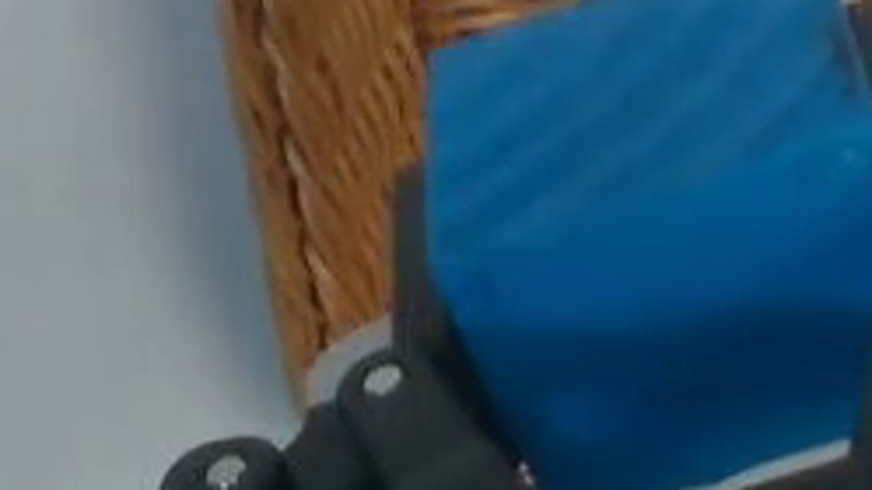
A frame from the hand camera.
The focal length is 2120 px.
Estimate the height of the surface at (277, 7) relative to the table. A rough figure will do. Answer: 68 millimeters
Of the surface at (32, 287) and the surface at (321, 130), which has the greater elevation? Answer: the surface at (321, 130)
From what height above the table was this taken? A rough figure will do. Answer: 394 millimeters
